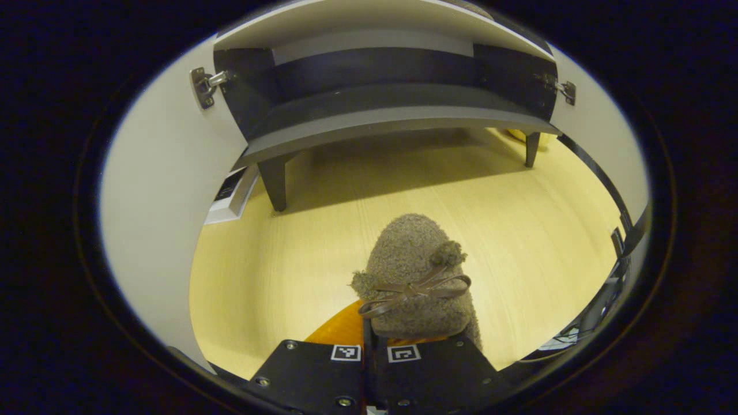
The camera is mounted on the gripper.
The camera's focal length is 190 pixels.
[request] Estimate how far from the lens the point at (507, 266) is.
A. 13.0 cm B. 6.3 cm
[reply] A
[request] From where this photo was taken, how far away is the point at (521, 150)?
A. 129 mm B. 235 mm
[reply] B
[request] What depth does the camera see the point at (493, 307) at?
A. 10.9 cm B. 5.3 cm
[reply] A
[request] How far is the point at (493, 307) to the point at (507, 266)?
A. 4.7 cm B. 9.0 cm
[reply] A
